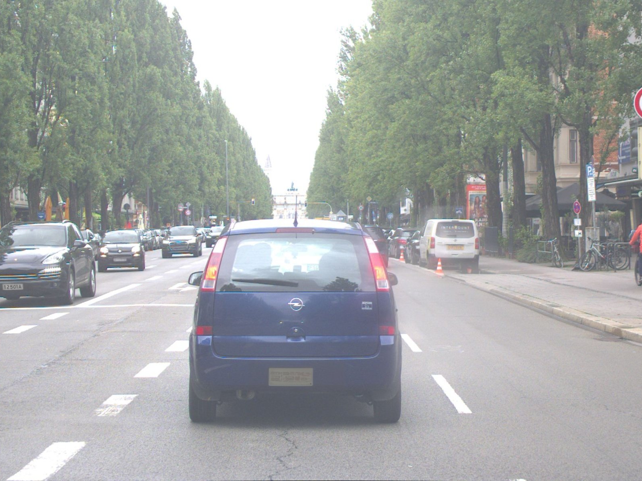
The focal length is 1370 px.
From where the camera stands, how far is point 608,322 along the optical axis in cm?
2163

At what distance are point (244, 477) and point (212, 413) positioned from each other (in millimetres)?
1565

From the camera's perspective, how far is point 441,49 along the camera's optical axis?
2445 inches

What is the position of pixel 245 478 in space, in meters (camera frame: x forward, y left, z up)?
(8.63, 0.47, -1.49)

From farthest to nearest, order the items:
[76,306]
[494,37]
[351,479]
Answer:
1. [494,37]
2. [76,306]
3. [351,479]

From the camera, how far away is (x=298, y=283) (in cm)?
1049

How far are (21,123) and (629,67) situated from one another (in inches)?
1734

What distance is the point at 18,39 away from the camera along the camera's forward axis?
2772 inches

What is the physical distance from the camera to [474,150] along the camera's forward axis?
68.8 m

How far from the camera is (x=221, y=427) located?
10.4 m

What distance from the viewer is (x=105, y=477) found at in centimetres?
852

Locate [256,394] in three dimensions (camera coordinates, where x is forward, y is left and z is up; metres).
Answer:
(9.99, 0.47, -1.11)

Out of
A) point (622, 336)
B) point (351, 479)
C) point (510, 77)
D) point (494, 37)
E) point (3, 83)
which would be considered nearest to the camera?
point (351, 479)

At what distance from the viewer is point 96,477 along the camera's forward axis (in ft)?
28.1

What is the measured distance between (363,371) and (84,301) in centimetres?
1852

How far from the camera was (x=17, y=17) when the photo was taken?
70.9 metres

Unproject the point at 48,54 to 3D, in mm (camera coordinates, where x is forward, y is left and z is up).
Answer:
(78601, 15577, 10578)

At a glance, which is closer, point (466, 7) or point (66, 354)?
point (66, 354)

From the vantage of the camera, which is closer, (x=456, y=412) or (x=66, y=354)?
(x=456, y=412)

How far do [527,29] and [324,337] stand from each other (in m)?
39.9

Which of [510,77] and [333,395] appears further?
[510,77]

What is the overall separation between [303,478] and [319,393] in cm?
141

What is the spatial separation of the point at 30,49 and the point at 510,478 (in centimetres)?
7019
